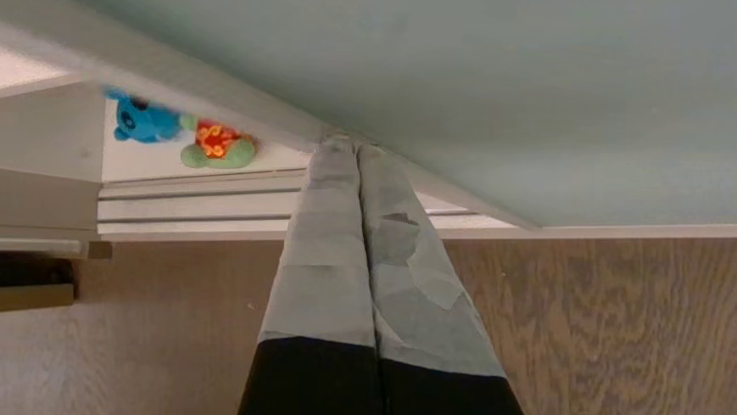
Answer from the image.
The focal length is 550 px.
Query: What is the true 3D distance from the spot at column 574, row 396 to the spot at column 58, row 215?
A) 1767mm
B) 1227mm
C) 852mm
D) 592mm
Result: C)
Query: What is the true 3D distance from the spot at column 591, row 395 to the spot at column 521, row 339?
A) 201mm
B) 107mm
Result: B)
Query: What is the true 3D distance from the spot at column 159, row 294 to the spot at column 701, row 311?
A) 839mm
B) 1394mm
C) 304mm
D) 505mm
Result: A)
Query: I need to know: is the spot at column 521, row 339 nearer the camera than the spot at column 159, row 294 is?
A) No
B) Yes
Result: B)
Query: Relative to the spot at column 591, row 395, how far back does the spot at column 115, row 314 sit?
A) 263mm
B) 171mm
Result: A)
Query: what depth is the spot at column 574, row 396 at
A) 521mm
B) 758mm
C) 358mm
D) 1103mm
Result: B)
Query: What distance separates the spot at column 701, row 311 from the camera?
A) 122mm
B) 221mm
C) 724mm
D) 400mm
Result: C)
Query: At what distance from the camera does the spot at column 58, row 215 appear?
A) 1443mm
B) 893mm
C) 553mm
D) 342mm
Result: B)
